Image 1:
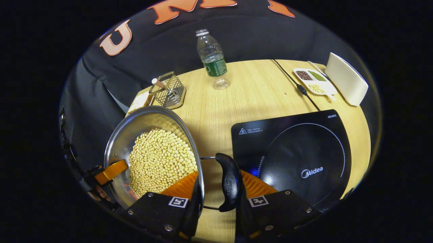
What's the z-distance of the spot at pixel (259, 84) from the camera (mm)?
about 261 millimetres

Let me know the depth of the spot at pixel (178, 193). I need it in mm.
about 75 millimetres

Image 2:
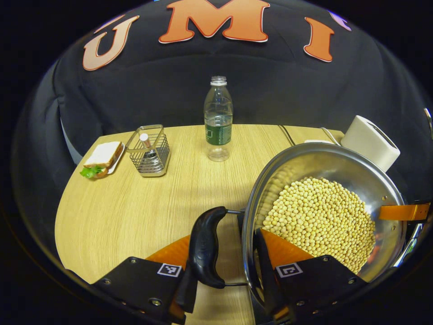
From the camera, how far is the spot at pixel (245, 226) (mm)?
about 106 millimetres

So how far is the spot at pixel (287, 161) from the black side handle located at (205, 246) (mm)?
about 140 millimetres

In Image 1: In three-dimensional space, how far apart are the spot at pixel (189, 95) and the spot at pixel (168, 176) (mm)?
about 261 millimetres

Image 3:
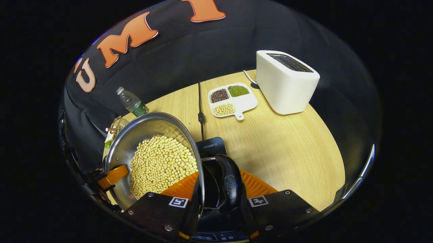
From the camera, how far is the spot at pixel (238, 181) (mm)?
about 94 millimetres

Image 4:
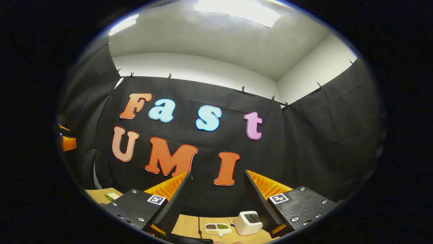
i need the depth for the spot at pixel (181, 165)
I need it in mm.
about 560 millimetres

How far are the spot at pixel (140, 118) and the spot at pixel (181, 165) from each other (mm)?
about 472 millimetres

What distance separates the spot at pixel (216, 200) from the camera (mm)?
about 524 millimetres

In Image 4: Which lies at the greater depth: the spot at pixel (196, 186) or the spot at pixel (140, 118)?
the spot at pixel (140, 118)

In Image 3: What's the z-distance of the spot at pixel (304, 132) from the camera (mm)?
about 202 millimetres

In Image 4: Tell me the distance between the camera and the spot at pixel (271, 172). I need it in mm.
about 629 millimetres

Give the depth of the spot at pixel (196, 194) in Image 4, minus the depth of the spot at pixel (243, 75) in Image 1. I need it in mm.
224 millimetres

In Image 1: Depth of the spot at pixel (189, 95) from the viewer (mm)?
about 314 millimetres

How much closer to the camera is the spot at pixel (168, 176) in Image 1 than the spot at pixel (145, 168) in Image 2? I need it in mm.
180 millimetres

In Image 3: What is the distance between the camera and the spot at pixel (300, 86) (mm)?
about 164 millimetres

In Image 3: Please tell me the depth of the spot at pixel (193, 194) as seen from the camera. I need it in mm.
about 78 millimetres

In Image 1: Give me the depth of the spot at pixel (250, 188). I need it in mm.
about 82 millimetres

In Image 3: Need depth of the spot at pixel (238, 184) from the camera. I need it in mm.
about 91 millimetres

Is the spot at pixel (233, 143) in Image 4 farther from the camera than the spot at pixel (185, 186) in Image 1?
yes

